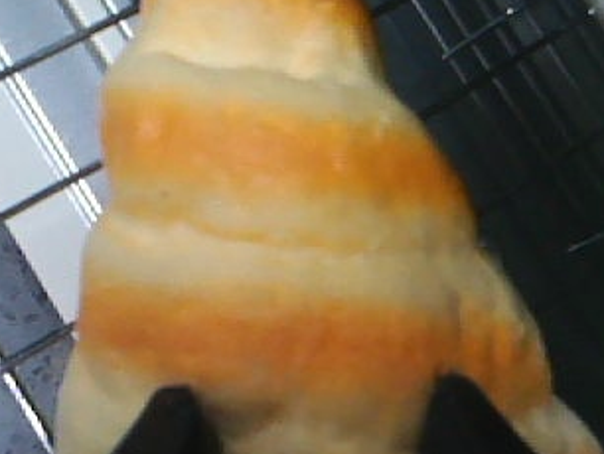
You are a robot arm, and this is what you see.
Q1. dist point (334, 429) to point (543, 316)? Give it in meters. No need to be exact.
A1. Around 0.15 m, point to point.

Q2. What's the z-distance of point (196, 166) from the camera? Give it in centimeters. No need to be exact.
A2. Depth: 11 cm.

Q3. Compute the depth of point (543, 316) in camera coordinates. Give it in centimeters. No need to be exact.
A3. Its depth is about 25 cm.

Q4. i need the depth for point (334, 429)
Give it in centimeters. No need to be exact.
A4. It's roughly 11 cm from the lens.

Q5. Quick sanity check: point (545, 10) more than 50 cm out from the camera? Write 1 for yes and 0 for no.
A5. 0

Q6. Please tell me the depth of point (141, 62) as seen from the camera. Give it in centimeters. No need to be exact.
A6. 12 cm or so.

